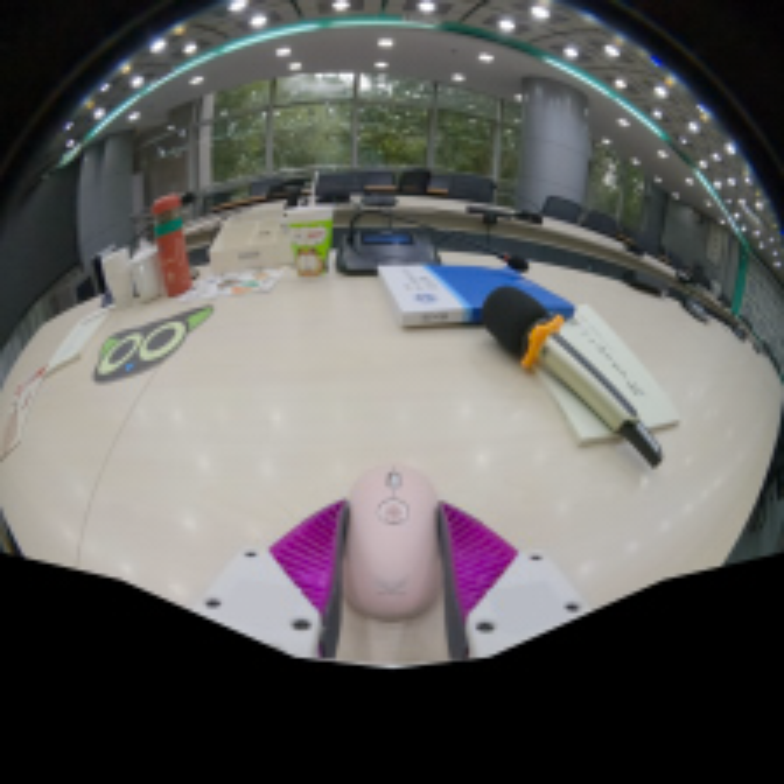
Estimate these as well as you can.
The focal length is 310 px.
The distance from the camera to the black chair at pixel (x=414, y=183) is 232 cm.
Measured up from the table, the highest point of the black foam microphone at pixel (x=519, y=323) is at 7 cm.
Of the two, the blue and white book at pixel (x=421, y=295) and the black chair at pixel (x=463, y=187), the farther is the black chair.
